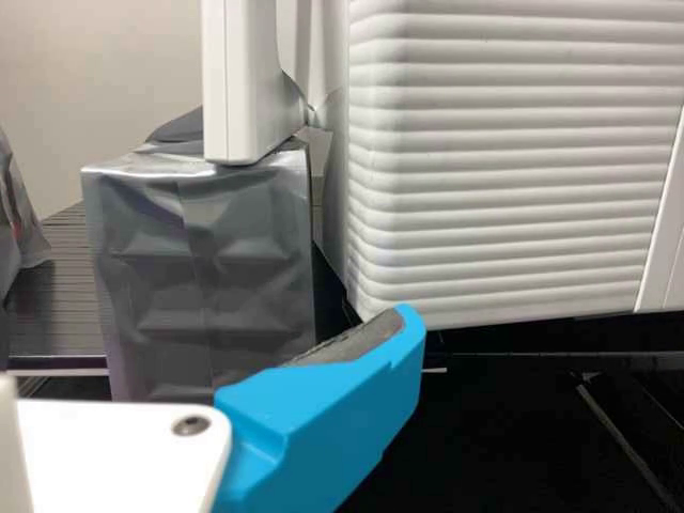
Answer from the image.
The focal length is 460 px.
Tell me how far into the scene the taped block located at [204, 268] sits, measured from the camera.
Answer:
203 mm
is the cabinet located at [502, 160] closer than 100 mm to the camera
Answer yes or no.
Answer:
No
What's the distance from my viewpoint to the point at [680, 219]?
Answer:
203 mm
